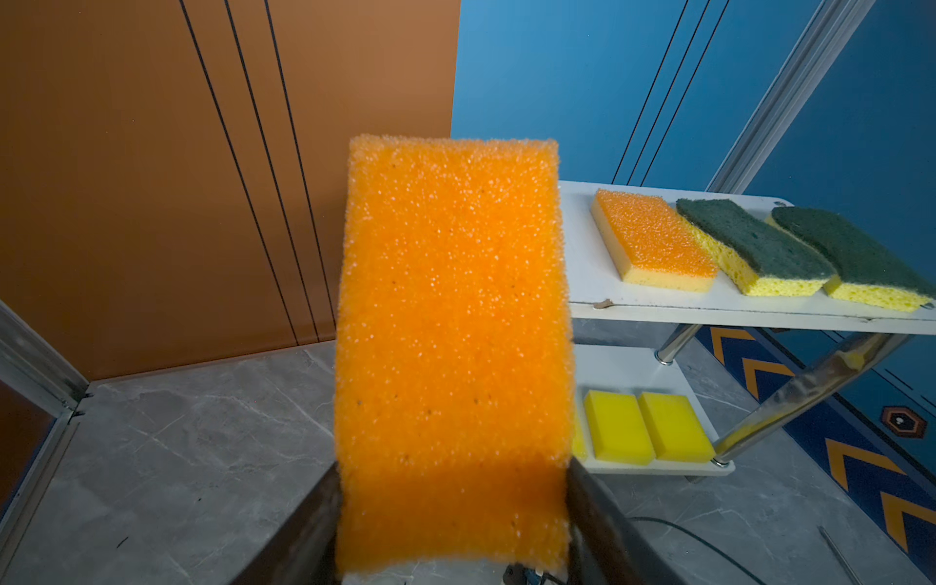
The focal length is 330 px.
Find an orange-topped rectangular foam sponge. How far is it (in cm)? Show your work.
Pixel: (456, 376)
Opposite edges: (337, 354), (572, 354)
Span in the image = 572 - 337 = 235 px
Real span ~ 6.6 cm
Distance = focal length * real span / span in the image = 330 * 6.6 / 235 = 9.3 cm
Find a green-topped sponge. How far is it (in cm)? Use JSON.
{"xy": [771, 264], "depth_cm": 25.8}
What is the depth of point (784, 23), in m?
0.504
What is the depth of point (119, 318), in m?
0.493
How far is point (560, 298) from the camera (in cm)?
9.7
